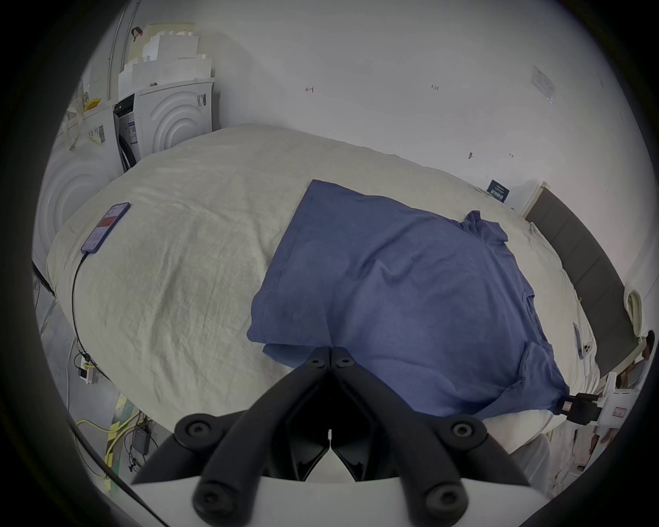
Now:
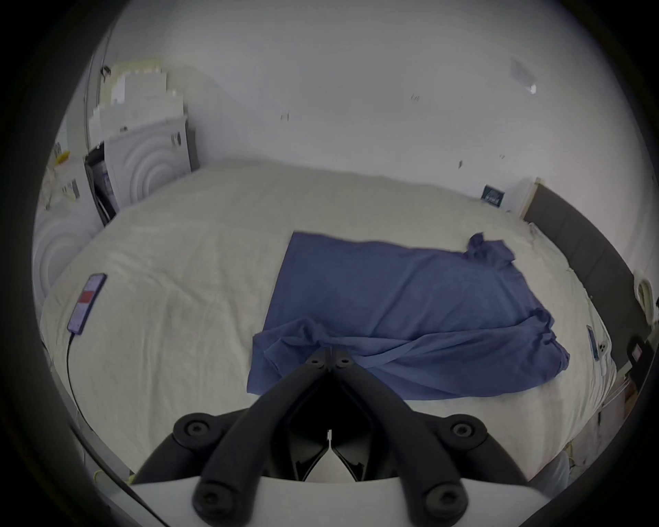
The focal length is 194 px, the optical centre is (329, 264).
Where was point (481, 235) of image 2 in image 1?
[478, 213]
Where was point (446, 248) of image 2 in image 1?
[444, 216]
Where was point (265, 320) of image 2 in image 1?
[283, 236]
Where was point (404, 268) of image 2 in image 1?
[404, 220]
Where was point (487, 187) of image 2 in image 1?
[493, 182]
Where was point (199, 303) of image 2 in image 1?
[225, 221]
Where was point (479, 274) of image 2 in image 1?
[471, 242]
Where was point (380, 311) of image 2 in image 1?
[380, 243]
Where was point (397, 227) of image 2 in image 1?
[402, 192]
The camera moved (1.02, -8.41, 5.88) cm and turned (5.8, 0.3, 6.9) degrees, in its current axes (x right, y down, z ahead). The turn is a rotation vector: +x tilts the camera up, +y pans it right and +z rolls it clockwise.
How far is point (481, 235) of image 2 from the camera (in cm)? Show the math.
Same point in image 1: (478, 213)
Lens distortion: too large to triangulate
Depth ~ 45.4 cm
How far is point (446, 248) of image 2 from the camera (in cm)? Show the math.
Same point in image 1: (444, 216)
Lens distortion: too large to triangulate
Depth ~ 43.9 cm
